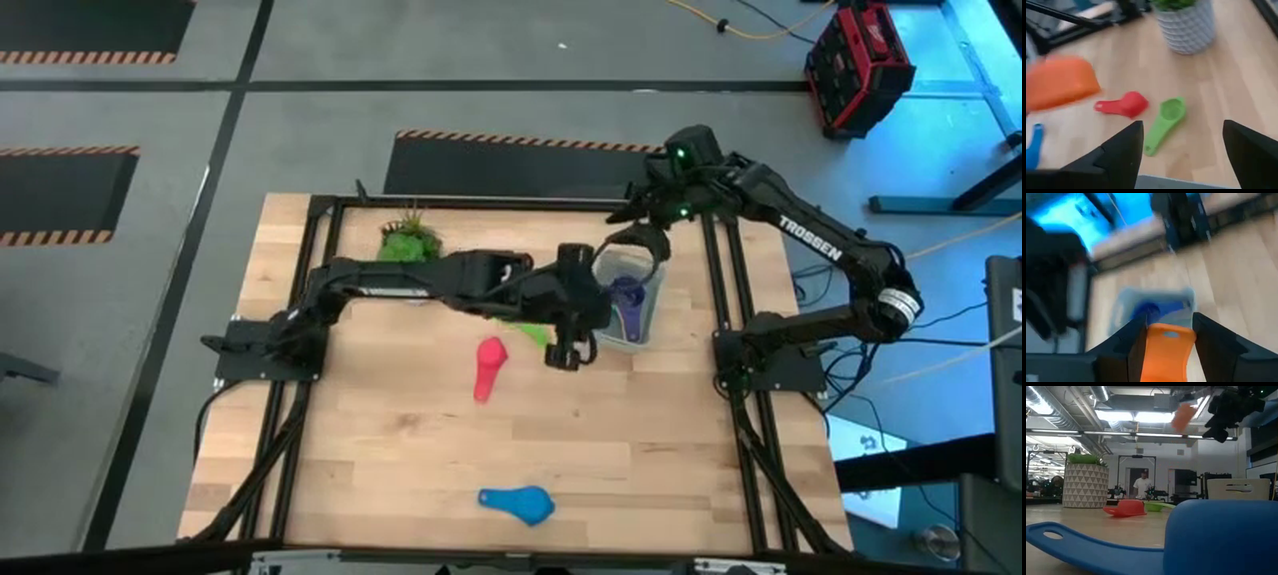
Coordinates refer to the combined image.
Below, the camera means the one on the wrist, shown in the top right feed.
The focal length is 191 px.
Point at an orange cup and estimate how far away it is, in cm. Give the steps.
Position in the image: (1059, 82)
Edges: (1030, 66), (1042, 110)
Size in pixels = sqrt((1042 - 1030)^2 + (110 - 66)^2) = 46 px
Actual size ≈ 4.6 cm
Depth = focal length * actual size / size in pixels = 191 * 4.6 / 46 = 19.1 cm
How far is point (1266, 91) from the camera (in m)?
0.365
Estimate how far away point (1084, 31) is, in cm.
69.4
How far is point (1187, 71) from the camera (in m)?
0.456
